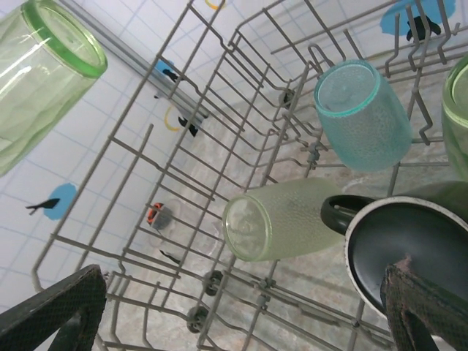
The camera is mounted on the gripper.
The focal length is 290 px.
- State the distance between the gripper fingertips and the held cup at (36, 73).
1. 10 cm 2. 37 cm 3. 19 cm
- 3. 19 cm
- How far is the black mug from where the fingertips are?
1. 8 cm 2. 12 cm
- 2. 12 cm
- Check the wrist cam and decide if the hand goes up or down to aim at the teal cup at (363, 112).
1. down 2. up
- 2. up
- Is the gripper to the left of the teal cup at (363, 112) in the image?
1. Yes 2. No
- 1. Yes
- Along the approach direction, how far must the gripper still advance to reach the teal cup at (363, 112)?
1. 10 cm 2. 15 cm
- 2. 15 cm
